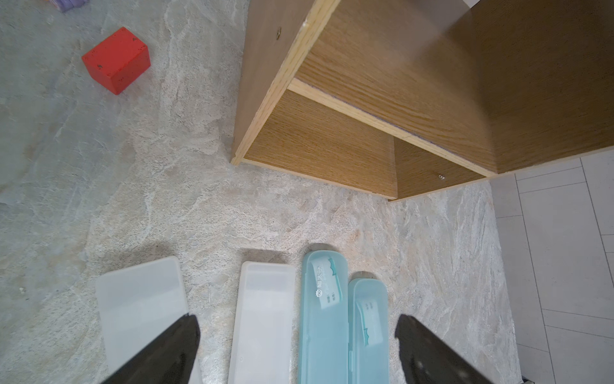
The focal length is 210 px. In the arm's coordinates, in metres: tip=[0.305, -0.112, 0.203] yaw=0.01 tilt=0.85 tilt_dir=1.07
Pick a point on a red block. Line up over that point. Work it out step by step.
Red block: pixel (116, 61)
Spot straight below the gripper: (221, 281)
Error right in the picture ~ -0.128 m
Error up in the picture ~ 0.212 m
Picture right, in the arm's axes = (cos(yaw), sin(yaw)) = (cos(0.01), sin(0.01)) = (1.000, 0.010)
Picture up, in the arm's axes = (-sin(yaw), cos(yaw)) = (-0.010, 1.000)
Move = error right * picture right + error up * picture up = -0.128 * (1.000, 0.010) + 0.212 * (-0.010, 1.000) = (-0.130, 0.211) m
Target = tip + move = (0.305, -0.112) + (-0.130, 0.211) = (0.175, 0.099) m
Length of the move = sqrt((-0.130)**2 + 0.211**2) = 0.248 m
Lined up before the move (within 0.02 m)? 0.248 >= 0.02, so no
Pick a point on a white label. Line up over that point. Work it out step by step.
White label: pixel (327, 287)
Spot straight below the gripper: (221, 281)
Error right in the picture ~ 0.143 m
Error up in the picture ~ -0.012 m
Picture right, in the arm's axes = (cos(yaw), sin(yaw)) = (cos(0.01), sin(0.01)) = (1.000, 0.010)
Picture up, in the arm's axes = (-sin(yaw), cos(yaw)) = (-0.010, 1.000)
Move = error right * picture right + error up * picture up = 0.143 * (1.000, 0.010) + (-0.012) * (-0.010, 1.000) = (0.143, -0.011) m
Target = tip + move = (0.305, -0.112) + (0.143, -0.011) = (0.448, -0.123) m
Length of the move = sqrt(0.143**2 + (-0.011)**2) = 0.143 m
Lined up before the move (within 0.02 m)? 0.143 >= 0.02, so no
